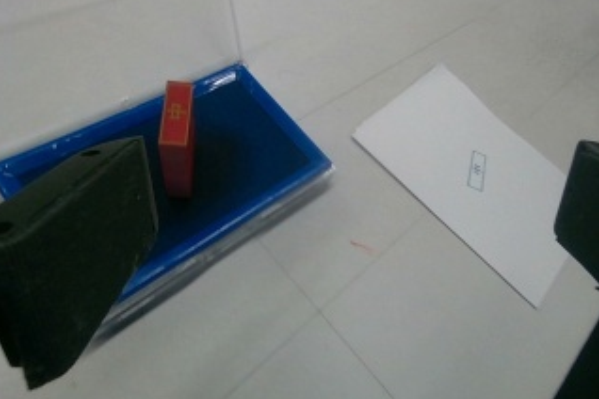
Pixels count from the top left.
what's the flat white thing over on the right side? it's white paper with a small blue mark printed on it.
Estimate the small red block at (178, 136)'s real width, not how big it looks in the image. (Unit: m) Just the number. 0.012
Which is more close to camera, the blue tray at (253, 166) or the small red block at (178, 136)? small red block
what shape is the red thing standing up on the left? a thin rectangular block
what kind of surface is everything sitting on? it's all on a light grey surface with thin lines running across it, like tiles.
